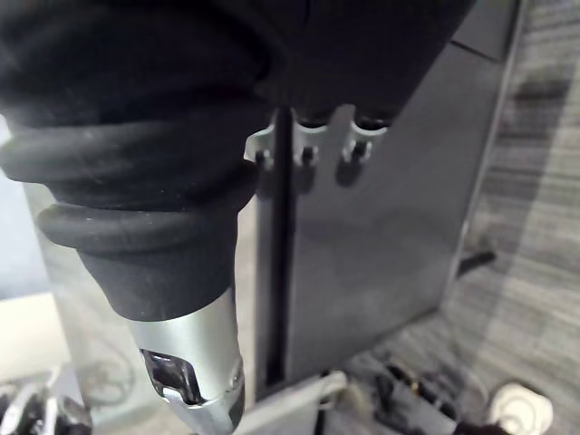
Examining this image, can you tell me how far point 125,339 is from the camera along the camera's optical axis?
224 mm

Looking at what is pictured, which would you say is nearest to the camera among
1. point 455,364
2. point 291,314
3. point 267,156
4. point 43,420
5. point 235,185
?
point 235,185

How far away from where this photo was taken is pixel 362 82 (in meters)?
0.075

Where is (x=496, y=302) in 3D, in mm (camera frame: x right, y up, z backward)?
(453, -159, -577)

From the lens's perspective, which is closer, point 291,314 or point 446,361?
point 291,314

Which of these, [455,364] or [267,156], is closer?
[267,156]

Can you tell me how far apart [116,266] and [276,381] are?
1.089 ft

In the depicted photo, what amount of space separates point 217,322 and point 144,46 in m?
0.064

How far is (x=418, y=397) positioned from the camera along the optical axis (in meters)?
0.741

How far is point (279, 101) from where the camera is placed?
73mm

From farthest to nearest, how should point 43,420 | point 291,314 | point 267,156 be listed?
point 291,314 > point 43,420 > point 267,156

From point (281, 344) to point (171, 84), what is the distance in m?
0.321

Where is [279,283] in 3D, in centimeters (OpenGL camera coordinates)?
(-0.4, -6.0, -29.2)

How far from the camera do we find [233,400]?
0.090 meters

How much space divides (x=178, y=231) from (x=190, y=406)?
0.058m

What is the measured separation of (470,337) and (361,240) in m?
0.505

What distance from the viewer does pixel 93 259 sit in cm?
6.0

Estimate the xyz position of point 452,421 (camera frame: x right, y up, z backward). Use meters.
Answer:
(0.429, -0.493, -0.682)

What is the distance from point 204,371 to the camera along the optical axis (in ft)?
0.256

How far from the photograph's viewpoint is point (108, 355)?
0.221 metres

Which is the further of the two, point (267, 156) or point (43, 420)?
point (43, 420)

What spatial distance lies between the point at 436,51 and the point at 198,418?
0.123 m

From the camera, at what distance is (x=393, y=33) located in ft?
0.195
